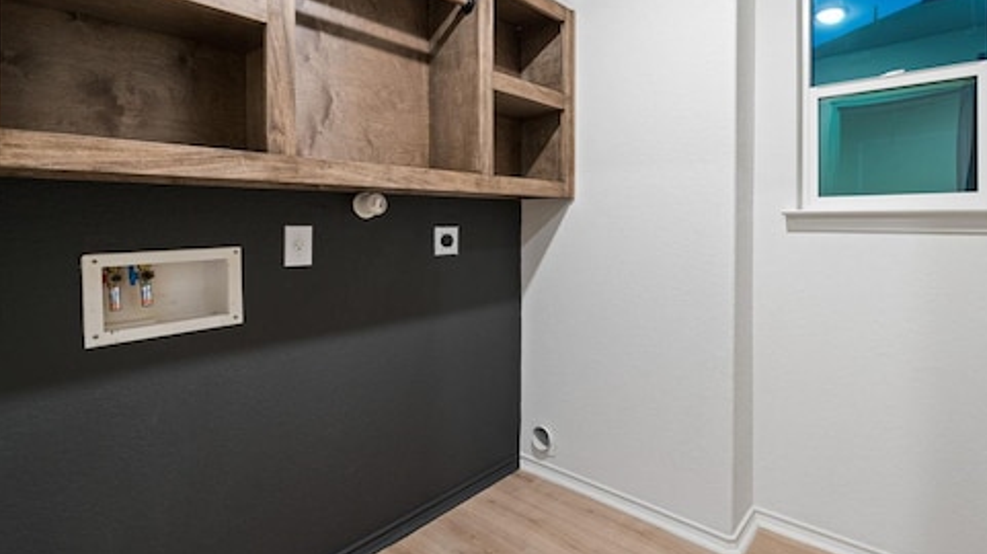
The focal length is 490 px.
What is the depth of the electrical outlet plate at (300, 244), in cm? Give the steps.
Opposite edges: (298, 225), (298, 267)
Real size ~ 13.2 cm
Size in the image = 267 - 225 = 42 px
Distance = focal length * real size / size in the image = 490 * 13.2 / 42 = 154.0 cm
